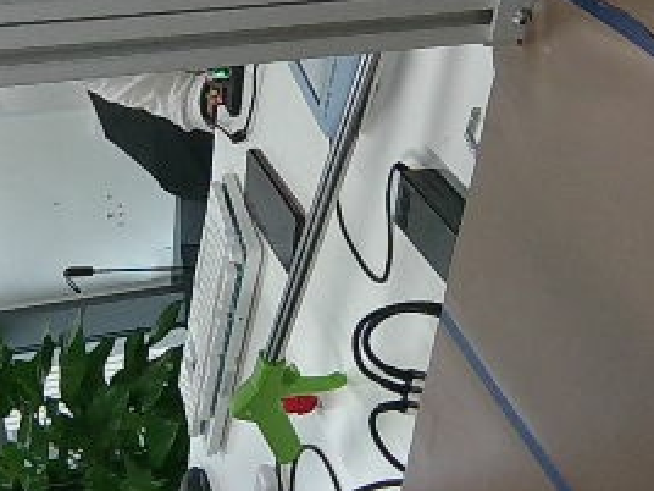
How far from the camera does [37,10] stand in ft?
1.532

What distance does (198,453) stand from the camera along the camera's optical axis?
5.519 feet

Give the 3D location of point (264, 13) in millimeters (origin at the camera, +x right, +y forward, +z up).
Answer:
(-28, 510, 105)

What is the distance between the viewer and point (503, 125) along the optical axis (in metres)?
0.622

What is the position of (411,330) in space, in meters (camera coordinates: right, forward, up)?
(0.068, 0.941, -0.069)

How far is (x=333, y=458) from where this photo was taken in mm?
1167

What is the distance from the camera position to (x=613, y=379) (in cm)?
56.8

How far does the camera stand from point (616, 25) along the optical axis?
52.0cm

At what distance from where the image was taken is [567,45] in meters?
0.556

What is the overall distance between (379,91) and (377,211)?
105 mm

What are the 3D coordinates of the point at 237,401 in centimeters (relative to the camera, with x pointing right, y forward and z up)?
(-8.4, 106.6, -14.5)

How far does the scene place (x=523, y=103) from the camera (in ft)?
1.971

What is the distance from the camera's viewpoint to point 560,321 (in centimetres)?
60.4

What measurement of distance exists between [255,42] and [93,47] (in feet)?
0.245

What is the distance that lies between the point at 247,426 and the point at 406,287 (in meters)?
0.571
